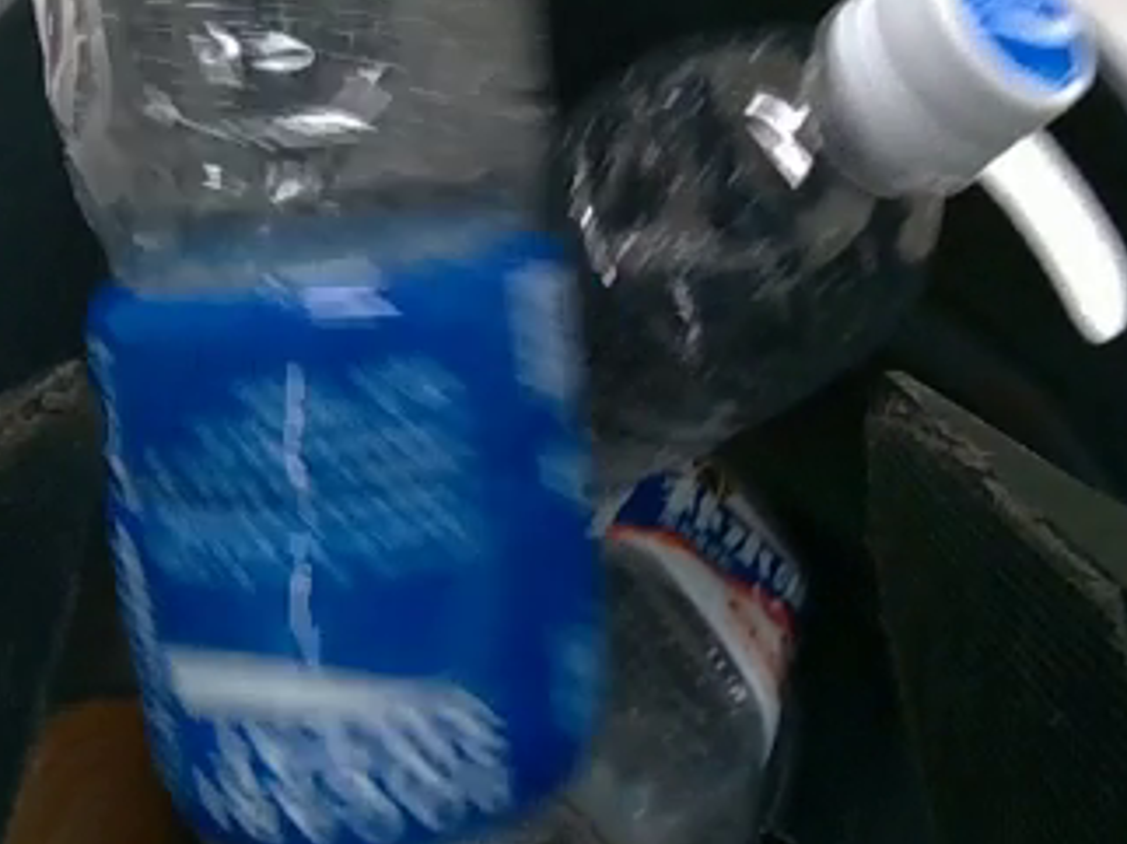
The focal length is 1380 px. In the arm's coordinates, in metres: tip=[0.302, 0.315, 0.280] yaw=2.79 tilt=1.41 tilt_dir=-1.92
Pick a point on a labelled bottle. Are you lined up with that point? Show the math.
Labelled bottle: at (757, 180)
Where the gripper would land if lowered vertically: (533, 791)
Gap right in the picture: about 0.039 m
Gap up in the picture: about 0.051 m
Picture right, in the arm's axes = (cos(yaw), sin(yaw)) = (cos(2.79), sin(2.79)) = (-0.939, 0.344)
Picture up, in the arm's axes = (-sin(yaw), cos(yaw)) = (-0.344, -0.939)
Move = gap right * picture right + gap up * picture up = 0.039 * (-0.939, 0.344) + 0.051 * (-0.344, -0.939) = (-0.054, -0.034) m
Goal = tip + move = (0.302, 0.315) + (-0.054, -0.034) = (0.248, 0.281) m
Length of the move = sqrt((-0.054)^2 + (-0.034)^2) = 0.064 m
Lined up (within 0.02 m)? 0.064 >= 0.02, so no
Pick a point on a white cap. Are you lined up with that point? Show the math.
White cap: at (960, 54)
Where the gripper would land if lowered vertically: (533, 791)
Gap right in the picture: about 0.061 m
Gap up in the picture: about 0.051 m
Picture right, in the arm's axes = (cos(yaw), sin(yaw)) = (cos(2.79), sin(2.79)) = (-0.939, 0.344)
Picture up, in the arm's axes = (-sin(yaw), cos(yaw)) = (-0.344, -0.939)
Move = gap right * picture right + gap up * picture up = 0.061 * (-0.939, 0.344) + 0.051 * (-0.344, -0.939) = (-0.075, -0.027) m
Goal = tip + move = (0.302, 0.315) + (-0.075, -0.027) = (0.227, 0.288) m
Length of the move = sqrt((-0.075)^2 + (-0.027)^2) = 0.080 m
Lined up (within 0.02 m)? 0.080 >= 0.02, so no
